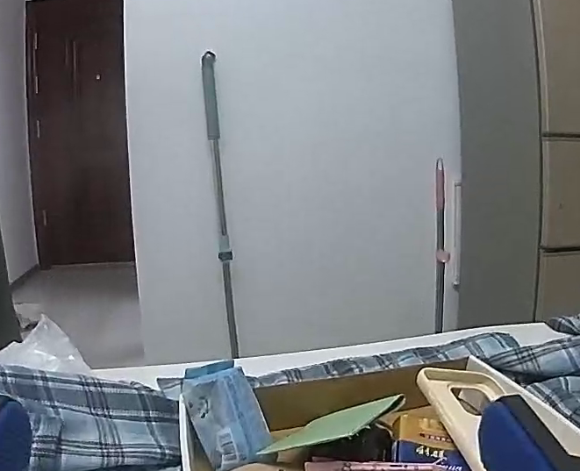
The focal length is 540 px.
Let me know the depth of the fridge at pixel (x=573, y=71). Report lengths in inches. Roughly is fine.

40 in

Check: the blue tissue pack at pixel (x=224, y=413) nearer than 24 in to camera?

yep

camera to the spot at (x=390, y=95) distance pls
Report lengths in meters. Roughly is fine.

1.47 m

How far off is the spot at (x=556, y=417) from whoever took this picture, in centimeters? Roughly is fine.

31 cm

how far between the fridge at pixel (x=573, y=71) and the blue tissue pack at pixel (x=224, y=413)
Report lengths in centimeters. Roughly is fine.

106 cm

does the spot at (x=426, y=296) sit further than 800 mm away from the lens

yep

